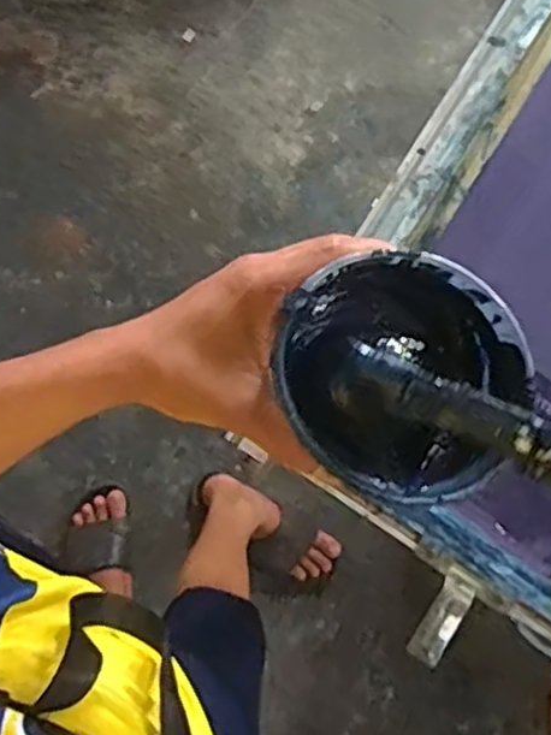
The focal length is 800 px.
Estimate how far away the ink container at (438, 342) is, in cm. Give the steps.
Edges: (271, 378), (533, 378)
Physical span ≈ 12.9 cm
Span in pixels = 533 − 271 = 262 px
Depth = focal length × physical span ÷ span in pixels = 800 × 12.9 ÷ 262 = 39.4 cm
